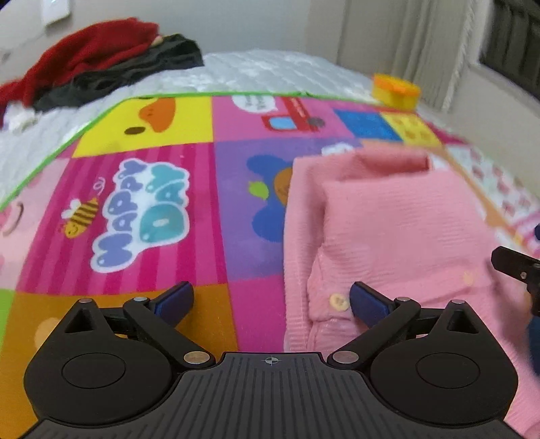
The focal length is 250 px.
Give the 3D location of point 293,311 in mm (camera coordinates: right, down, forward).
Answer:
(15, 57, 156)

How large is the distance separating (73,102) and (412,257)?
26.56 inches

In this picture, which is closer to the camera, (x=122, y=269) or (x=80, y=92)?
(x=122, y=269)

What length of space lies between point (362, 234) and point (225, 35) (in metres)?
1.128

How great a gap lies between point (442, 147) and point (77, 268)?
0.570 metres

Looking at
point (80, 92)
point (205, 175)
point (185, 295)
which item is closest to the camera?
point (185, 295)

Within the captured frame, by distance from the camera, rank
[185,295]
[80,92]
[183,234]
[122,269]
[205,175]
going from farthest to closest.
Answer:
[80,92], [205,175], [183,234], [122,269], [185,295]

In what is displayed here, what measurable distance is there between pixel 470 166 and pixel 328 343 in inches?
17.92

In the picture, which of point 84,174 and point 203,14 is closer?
point 84,174

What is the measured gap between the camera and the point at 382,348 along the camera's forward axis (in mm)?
65

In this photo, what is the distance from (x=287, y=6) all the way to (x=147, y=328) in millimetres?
1300

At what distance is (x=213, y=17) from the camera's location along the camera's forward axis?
0.796 meters

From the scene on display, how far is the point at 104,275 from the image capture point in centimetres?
16.4

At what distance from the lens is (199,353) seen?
6.3 cm

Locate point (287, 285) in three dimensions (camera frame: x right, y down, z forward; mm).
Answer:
(12, 43, 169)

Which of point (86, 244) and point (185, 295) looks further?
point (86, 244)

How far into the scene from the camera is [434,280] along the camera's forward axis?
146 mm

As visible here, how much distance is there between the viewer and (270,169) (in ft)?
0.874

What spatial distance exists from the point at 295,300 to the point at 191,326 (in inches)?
2.76

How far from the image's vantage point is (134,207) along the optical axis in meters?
0.213

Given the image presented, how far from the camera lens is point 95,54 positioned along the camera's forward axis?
0.471m

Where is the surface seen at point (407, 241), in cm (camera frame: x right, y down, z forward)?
(9.9, 1.4, 16.4)

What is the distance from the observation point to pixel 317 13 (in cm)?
89.6
